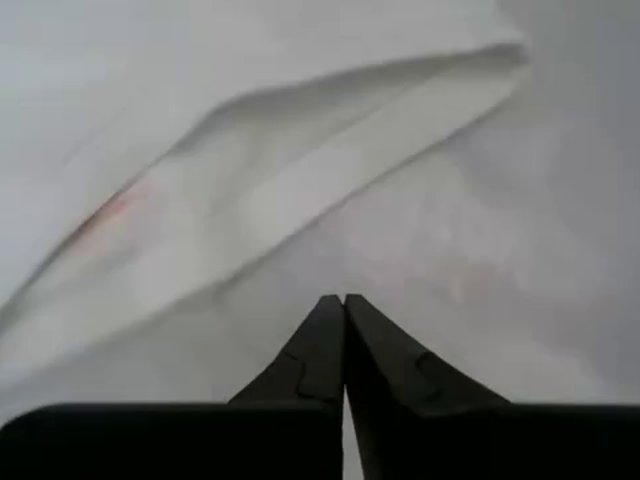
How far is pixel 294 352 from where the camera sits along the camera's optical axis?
72mm

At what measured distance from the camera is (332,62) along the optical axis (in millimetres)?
168

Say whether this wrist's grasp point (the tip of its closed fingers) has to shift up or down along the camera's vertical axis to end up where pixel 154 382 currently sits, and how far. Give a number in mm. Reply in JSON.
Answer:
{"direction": "down", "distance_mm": 35}

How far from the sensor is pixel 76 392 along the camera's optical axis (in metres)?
0.159

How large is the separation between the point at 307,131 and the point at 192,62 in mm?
52

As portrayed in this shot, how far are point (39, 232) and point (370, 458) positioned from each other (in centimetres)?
14.7

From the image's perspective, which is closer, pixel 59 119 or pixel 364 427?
pixel 364 427

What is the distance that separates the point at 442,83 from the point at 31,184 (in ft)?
0.542

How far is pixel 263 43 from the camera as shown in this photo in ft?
0.548

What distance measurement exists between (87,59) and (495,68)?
0.160m

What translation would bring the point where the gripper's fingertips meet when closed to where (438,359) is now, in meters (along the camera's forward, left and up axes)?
(-0.037, -0.014, -0.001)

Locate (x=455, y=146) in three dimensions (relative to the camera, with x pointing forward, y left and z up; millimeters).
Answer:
(172, -53, 37)

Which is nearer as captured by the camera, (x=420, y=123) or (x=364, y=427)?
(x=364, y=427)

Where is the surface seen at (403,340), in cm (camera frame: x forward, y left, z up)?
(7.8, -1.5, -1.8)

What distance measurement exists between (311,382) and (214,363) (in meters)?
0.110

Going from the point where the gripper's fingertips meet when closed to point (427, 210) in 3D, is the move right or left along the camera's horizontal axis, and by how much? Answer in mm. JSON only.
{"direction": "right", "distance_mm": 36}

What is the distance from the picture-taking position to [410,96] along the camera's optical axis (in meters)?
0.171

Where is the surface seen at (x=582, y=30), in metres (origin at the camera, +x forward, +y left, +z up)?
(0.165, -0.099, 0.079)

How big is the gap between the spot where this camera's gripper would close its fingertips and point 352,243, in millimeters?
61

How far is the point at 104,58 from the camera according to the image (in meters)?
0.164

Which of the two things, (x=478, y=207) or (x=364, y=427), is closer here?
(x=364, y=427)

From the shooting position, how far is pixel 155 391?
160 mm

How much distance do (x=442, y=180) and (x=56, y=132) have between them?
15.3cm

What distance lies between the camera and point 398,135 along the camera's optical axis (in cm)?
17.0

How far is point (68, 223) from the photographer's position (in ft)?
0.521
